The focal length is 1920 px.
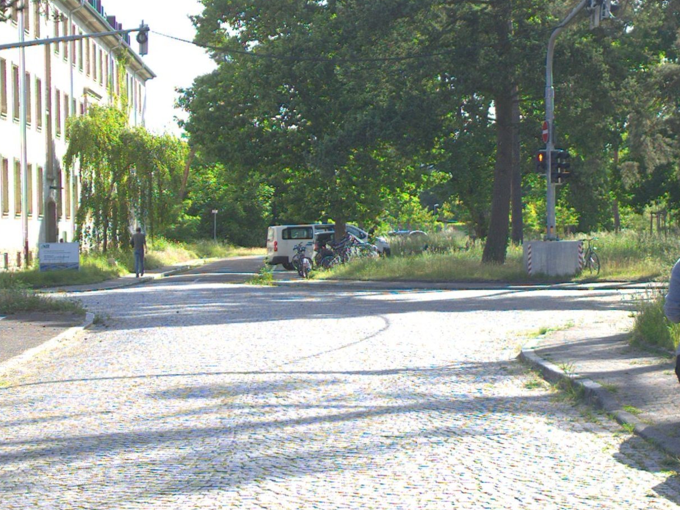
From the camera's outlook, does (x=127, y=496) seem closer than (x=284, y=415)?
Yes

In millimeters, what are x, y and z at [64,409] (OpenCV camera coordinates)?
(-2413, 1338, 16737)

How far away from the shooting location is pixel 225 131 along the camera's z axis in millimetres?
70759

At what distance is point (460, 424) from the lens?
1494cm

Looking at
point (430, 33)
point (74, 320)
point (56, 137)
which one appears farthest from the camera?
point (56, 137)

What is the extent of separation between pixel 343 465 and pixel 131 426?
3142 millimetres

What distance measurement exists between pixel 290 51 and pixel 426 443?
56.0 meters

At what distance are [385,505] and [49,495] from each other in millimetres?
1985

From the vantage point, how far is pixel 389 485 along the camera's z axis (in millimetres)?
11465

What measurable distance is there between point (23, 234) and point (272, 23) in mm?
12590

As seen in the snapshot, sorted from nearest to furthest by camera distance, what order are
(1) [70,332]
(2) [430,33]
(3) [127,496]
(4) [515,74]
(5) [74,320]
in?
(3) [127,496], (1) [70,332], (5) [74,320], (4) [515,74], (2) [430,33]

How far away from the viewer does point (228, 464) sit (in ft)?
40.9

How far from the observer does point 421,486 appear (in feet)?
36.7

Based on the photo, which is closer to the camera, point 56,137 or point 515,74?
point 515,74

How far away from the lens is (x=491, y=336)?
27072 mm

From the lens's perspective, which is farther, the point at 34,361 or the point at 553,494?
the point at 34,361

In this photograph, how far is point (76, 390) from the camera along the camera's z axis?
18.7 metres

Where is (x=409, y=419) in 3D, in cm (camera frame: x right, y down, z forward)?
(55, 130, 1534)

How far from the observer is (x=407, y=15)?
54542 mm

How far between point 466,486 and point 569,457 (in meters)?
1.94

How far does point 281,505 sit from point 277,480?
107 cm

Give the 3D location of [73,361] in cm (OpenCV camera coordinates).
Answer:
(-327, 130, 2349)

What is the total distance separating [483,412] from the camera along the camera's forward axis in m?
15.9
